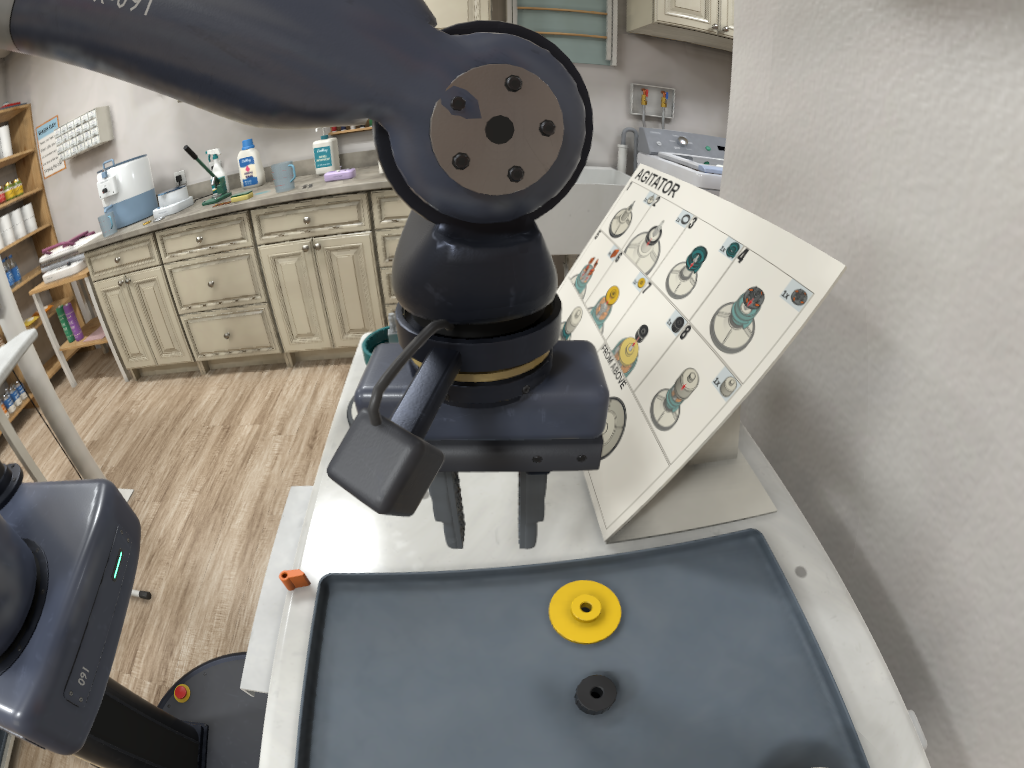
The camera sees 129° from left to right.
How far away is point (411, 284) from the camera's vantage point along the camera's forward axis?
14.8 cm

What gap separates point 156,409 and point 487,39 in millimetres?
2618

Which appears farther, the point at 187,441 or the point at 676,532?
the point at 187,441

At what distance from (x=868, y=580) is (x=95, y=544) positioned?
843 mm

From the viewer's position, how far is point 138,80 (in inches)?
3.34

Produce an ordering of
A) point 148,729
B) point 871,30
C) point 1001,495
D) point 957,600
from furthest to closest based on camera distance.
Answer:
point 148,729 → point 871,30 → point 957,600 → point 1001,495

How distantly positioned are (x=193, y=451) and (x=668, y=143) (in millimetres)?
2751

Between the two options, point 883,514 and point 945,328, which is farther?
point 883,514

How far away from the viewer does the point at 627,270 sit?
1.712 ft

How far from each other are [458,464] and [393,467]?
9.3 centimetres

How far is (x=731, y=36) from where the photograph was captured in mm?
1583

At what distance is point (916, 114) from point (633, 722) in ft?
2.049

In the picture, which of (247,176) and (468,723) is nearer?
(468,723)

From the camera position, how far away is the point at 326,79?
0.313 ft

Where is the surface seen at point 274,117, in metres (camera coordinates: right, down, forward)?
(-0.070, -0.078, 0.105)

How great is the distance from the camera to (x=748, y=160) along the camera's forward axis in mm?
621

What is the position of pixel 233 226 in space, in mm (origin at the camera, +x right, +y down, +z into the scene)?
(-1270, -718, 1714)

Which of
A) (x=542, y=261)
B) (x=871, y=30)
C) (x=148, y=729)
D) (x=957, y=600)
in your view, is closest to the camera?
(x=542, y=261)

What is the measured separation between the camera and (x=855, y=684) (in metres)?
0.238

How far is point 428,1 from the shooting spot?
147.3cm

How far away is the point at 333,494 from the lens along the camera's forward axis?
434 mm

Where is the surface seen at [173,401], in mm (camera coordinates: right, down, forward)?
(-1812, 94, 1960)

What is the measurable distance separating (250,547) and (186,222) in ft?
4.997
